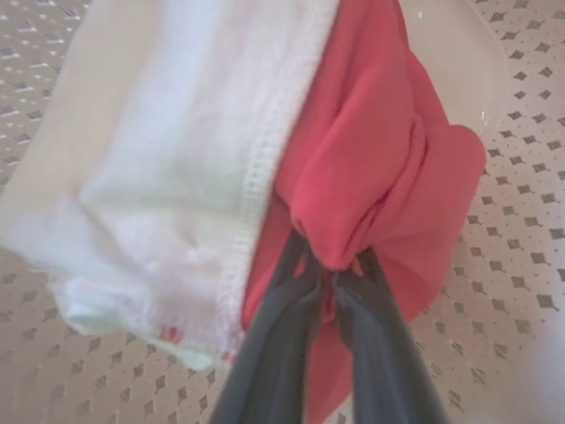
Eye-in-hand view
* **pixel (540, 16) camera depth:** 0.146 metres.
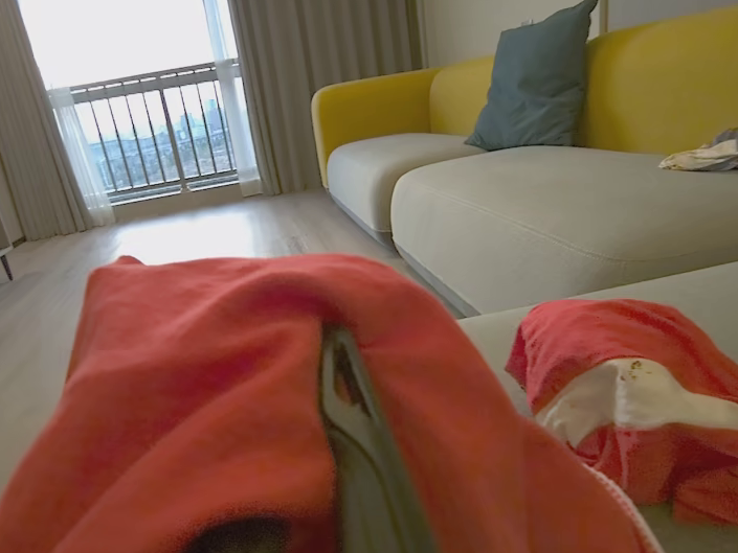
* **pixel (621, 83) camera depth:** 1.465 metres.
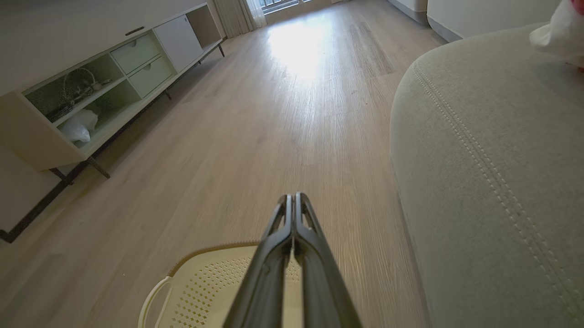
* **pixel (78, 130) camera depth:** 1.049 metres.
